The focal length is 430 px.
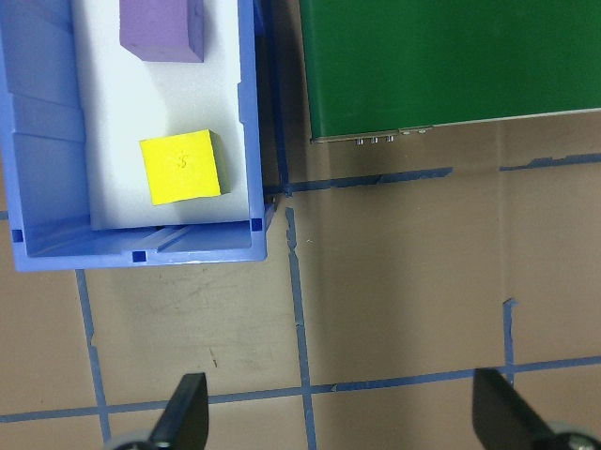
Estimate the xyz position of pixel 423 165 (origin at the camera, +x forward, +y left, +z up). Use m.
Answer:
(0.479, -0.131, 0.066)

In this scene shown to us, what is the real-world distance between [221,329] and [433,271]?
0.253 m

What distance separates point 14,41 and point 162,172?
0.504ft

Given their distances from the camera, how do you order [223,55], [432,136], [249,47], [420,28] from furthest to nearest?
[432,136] → [223,55] → [420,28] → [249,47]

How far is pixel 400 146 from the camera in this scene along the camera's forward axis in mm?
476

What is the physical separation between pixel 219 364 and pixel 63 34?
383mm

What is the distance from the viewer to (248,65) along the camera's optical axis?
0.335 m

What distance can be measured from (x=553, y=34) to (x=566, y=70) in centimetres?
3.5

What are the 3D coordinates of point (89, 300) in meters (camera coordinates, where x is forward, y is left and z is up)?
(0.498, 0.246, -0.086)

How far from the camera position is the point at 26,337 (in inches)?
19.84

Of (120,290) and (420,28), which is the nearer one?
(420,28)

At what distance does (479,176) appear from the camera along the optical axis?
48.1cm

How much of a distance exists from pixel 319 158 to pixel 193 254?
19.3 cm

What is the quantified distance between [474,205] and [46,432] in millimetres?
570

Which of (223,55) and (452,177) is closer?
(223,55)

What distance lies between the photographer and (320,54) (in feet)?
1.287

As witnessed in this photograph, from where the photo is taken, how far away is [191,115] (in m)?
0.441

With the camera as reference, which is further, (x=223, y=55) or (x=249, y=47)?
(x=223, y=55)

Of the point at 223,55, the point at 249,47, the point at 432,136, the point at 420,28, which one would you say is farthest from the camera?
the point at 432,136

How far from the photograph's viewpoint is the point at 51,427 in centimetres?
51.9

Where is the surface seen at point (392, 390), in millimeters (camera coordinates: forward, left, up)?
(514, -105, -195)

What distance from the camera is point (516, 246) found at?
491 mm

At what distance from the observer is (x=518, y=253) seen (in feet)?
1.616
